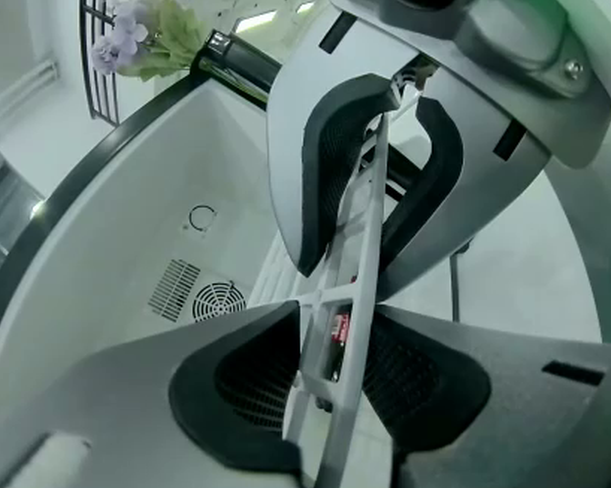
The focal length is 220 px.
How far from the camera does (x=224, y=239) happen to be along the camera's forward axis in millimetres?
381

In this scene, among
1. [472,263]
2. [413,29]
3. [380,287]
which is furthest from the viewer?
[472,263]

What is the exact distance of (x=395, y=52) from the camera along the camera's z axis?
6.0cm

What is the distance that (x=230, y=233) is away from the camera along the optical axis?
1.270ft

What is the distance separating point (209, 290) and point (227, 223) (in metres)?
0.117

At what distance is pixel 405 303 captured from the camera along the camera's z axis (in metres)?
0.353

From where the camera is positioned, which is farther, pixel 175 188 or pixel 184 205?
pixel 184 205

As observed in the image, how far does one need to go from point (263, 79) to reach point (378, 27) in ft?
0.637

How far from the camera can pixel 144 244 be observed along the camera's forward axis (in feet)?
0.983

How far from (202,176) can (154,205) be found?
0.114m

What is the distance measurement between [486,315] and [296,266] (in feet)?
1.036

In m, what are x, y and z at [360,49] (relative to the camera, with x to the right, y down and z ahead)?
(0.020, -0.073, 0.064)

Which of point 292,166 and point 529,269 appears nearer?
point 292,166

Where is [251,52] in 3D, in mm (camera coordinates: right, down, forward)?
(-64, -201, 187)

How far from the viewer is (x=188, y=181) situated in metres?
0.334

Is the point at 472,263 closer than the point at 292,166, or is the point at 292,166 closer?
the point at 292,166

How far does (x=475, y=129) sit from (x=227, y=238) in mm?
377

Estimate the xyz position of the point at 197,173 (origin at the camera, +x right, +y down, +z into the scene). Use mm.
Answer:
(-177, -108, 340)

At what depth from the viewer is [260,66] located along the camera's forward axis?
196 millimetres

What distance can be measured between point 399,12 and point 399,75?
24 millimetres

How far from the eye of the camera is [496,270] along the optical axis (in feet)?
0.906

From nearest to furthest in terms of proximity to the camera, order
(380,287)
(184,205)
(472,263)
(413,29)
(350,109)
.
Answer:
(413,29) < (350,109) < (380,287) < (472,263) < (184,205)

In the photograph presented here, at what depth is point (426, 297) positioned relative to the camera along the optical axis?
0.325 meters
